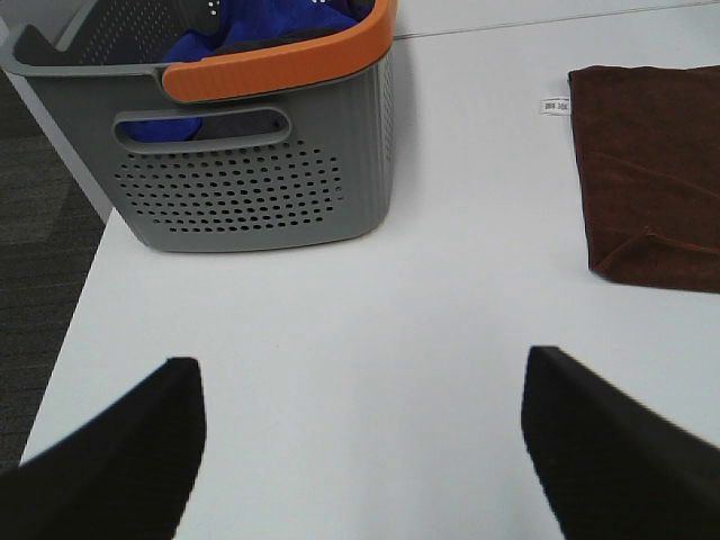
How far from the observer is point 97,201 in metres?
0.58

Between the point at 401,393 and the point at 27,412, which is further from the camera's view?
the point at 27,412

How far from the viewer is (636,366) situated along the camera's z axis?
0.38 meters

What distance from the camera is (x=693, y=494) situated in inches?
2.65

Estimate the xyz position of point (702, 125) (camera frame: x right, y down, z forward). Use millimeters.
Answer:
(329, -114, 534)

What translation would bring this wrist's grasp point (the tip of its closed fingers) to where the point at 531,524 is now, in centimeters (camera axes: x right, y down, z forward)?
(10.1, 13.0, 20.4)

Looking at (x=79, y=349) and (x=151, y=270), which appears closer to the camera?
(x=79, y=349)

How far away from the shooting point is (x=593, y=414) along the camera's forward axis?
9.1cm

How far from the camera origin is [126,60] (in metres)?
0.54

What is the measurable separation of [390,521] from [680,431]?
0.28 metres

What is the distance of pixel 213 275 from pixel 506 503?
287 millimetres

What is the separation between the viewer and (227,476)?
1.190 ft

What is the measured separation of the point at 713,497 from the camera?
0.07 m

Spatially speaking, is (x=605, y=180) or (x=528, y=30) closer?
(x=605, y=180)

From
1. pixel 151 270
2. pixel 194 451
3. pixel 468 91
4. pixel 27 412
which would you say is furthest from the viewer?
pixel 27 412

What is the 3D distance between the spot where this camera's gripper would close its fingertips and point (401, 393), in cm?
27.7

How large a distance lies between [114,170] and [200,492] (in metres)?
0.23

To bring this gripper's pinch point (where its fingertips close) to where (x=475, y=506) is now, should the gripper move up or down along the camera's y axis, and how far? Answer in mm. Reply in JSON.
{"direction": "down", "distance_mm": 124}

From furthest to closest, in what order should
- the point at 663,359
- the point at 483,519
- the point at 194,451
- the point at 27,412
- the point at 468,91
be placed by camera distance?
the point at 27,412 → the point at 468,91 → the point at 663,359 → the point at 483,519 → the point at 194,451

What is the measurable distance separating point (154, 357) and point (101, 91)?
0.654 ft

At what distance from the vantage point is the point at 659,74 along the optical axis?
59.3 centimetres

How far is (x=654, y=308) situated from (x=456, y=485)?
19.7 cm

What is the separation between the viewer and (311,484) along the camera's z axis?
0.35m

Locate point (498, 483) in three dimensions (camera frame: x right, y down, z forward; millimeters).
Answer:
(86, 145, 341)

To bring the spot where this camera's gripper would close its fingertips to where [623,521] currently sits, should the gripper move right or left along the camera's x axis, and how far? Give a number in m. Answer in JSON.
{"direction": "right", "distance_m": 0.039}

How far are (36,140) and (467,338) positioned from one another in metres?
1.86

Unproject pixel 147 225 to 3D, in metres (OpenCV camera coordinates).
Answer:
(-0.174, -0.017, 0.462)
